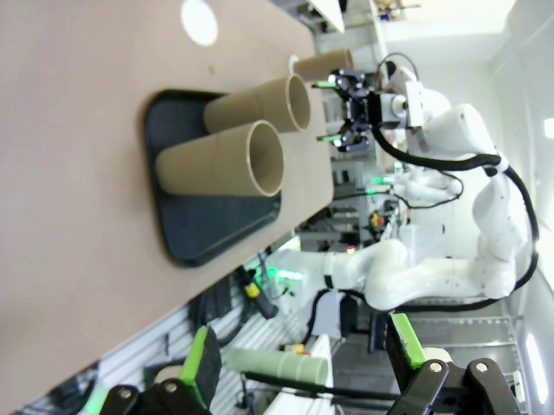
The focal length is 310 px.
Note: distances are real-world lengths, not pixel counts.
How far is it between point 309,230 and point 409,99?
242.2cm

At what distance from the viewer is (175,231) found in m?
0.43

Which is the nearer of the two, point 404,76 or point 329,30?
point 404,76

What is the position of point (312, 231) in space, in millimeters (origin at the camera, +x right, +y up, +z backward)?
(316, -166, -2854)

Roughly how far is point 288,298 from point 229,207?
50.8 cm

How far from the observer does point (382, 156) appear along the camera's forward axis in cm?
203.1

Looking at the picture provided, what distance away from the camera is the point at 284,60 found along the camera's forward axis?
75.9 cm

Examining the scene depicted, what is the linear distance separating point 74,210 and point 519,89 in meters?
4.50

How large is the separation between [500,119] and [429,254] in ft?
10.72

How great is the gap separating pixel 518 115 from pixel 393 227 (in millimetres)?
2605

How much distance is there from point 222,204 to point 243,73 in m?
0.28

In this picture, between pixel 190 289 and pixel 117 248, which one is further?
pixel 190 289

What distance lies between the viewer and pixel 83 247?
0.30 metres

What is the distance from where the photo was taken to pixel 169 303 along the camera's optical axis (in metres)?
0.42

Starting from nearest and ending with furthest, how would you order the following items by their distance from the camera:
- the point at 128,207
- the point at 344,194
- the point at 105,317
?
the point at 105,317 → the point at 128,207 → the point at 344,194

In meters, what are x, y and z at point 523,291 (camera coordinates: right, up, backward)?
(3.197, -1.026, -3.118)

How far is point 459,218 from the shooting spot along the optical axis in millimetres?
4386

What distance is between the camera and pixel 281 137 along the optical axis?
735mm

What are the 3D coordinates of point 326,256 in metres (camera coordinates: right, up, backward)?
(0.150, -0.132, -0.944)

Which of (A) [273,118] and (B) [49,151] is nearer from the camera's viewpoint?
(B) [49,151]

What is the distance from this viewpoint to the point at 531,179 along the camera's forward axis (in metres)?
3.00

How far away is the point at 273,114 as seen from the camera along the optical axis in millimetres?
424

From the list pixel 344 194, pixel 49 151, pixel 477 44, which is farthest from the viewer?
pixel 477 44
